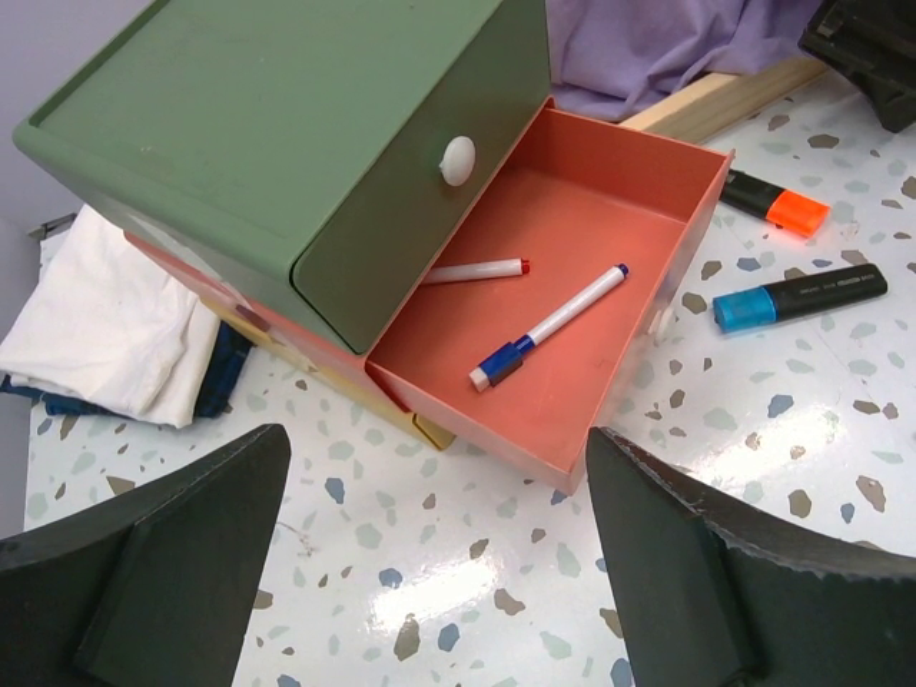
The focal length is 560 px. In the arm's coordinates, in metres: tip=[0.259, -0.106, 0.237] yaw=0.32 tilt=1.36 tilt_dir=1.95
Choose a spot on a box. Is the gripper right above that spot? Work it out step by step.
Box: pixel (574, 193)
Spot straight below the gripper: (540, 564)
Gap right in the picture ~ 0.047 m
Gap up in the picture ~ 0.211 m
Picture right, in the arm's axes = (cos(yaw), sin(yaw)) = (cos(0.32), sin(0.32)) = (0.949, 0.315)
Picture up, in the arm's axes = (-sin(yaw), cos(yaw)) = (-0.315, 0.949)
Move = gap right * picture right + gap up * picture up = 0.047 * (0.949, 0.315) + 0.211 * (-0.315, 0.949) = (-0.022, 0.215) m
Goal = tip + move = (0.259, -0.106) + (-0.022, 0.215) = (0.237, 0.109) m
Distance to move = sqrt((-0.022)**2 + 0.215**2) = 0.216 m
Lined up (within 0.02 m)? 0.216 >= 0.02, so no
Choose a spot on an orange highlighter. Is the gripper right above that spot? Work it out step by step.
Orange highlighter: pixel (749, 193)
Spot straight below the gripper: (540, 564)
Gap right in the picture ~ 0.173 m
Gap up in the picture ~ 0.246 m
Picture right, in the arm's axes = (cos(yaw), sin(yaw)) = (cos(0.32), sin(0.32)) = (0.949, 0.315)
Picture up, in the arm's axes = (-sin(yaw), cos(yaw)) = (-0.315, 0.949)
Move = gap right * picture right + gap up * picture up = 0.173 * (0.949, 0.315) + 0.246 * (-0.315, 0.949) = (0.087, 0.288) m
Goal = tip + move = (0.259, -0.106) + (0.087, 0.288) = (0.346, 0.182) m
Distance to move = sqrt(0.087**2 + 0.288**2) = 0.301 m
Lined up (within 0.02 m)? 0.301 >= 0.02, so no
